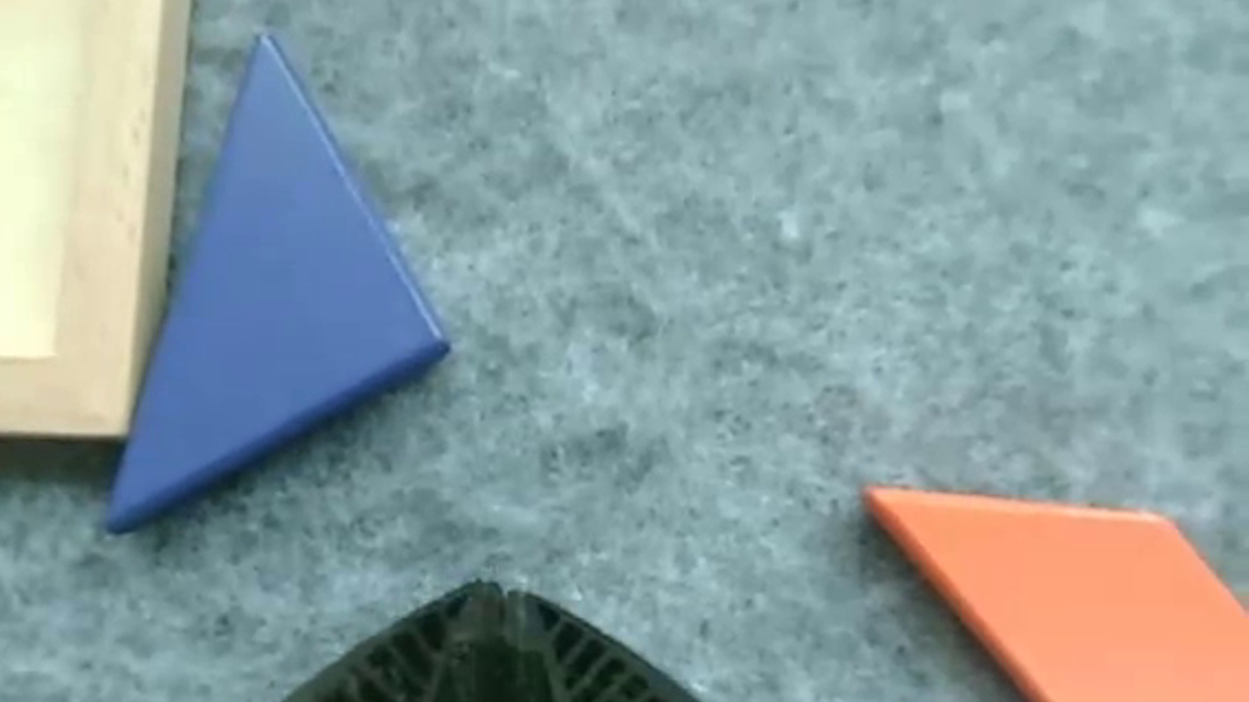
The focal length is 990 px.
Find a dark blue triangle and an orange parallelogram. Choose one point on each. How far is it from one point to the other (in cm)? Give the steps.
Dark blue triangle: at (270, 292), depth ~ 12.3 cm
Orange parallelogram: at (1097, 634), depth ~ 12.1 cm
Offset in the image plane ~ 10.9 cm
Depth offset = 12.3 - 12.1 = 0.2 cm
Total distance = sqrt(offset in the image plane**2 + depth offset**2) = sqrt(10.9**2 + 0.2**2) = 10.9 cm
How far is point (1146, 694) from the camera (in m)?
0.12
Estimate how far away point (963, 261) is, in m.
0.14
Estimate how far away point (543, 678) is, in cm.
10.7
